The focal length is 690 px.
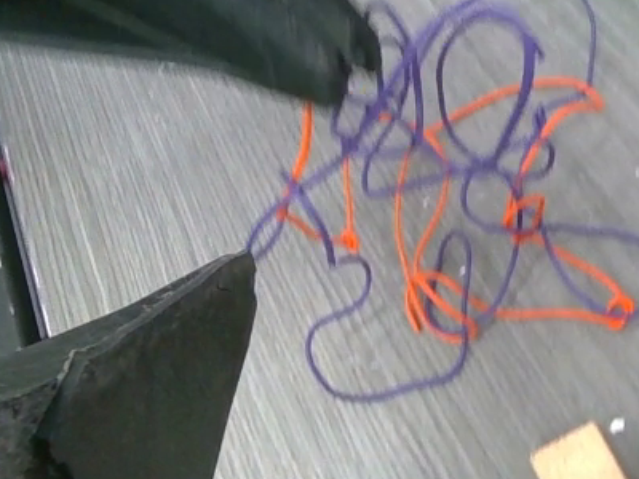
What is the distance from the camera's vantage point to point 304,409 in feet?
0.90

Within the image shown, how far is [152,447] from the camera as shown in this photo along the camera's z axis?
0.11 metres

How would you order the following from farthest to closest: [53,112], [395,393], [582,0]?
[53,112], [582,0], [395,393]

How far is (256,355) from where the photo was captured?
29.1cm

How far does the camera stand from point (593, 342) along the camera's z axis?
0.778 feet

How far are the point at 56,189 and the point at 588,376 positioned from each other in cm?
26.9

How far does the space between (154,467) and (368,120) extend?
0.728 feet

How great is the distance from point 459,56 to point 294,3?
0.20 metres

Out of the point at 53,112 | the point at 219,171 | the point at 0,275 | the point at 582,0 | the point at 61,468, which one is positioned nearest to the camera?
the point at 61,468

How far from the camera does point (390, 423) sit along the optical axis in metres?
0.26

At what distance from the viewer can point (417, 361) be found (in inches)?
10.31

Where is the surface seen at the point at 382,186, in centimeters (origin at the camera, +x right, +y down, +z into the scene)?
(2.8, -2.3, 29.6)

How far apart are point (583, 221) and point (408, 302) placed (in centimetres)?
7.5

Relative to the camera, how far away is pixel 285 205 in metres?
0.31

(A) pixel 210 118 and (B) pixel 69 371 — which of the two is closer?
(B) pixel 69 371

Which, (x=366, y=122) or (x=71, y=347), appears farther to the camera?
(x=366, y=122)

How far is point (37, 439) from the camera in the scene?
83 mm

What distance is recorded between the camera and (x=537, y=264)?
0.26 m

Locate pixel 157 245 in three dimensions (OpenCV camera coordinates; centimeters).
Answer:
(-7.1, 0.2, 33.2)

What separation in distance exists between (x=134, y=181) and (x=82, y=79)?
3.20 inches

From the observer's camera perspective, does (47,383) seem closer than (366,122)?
Yes

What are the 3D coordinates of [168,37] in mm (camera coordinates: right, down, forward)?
(-27, -37, 133)
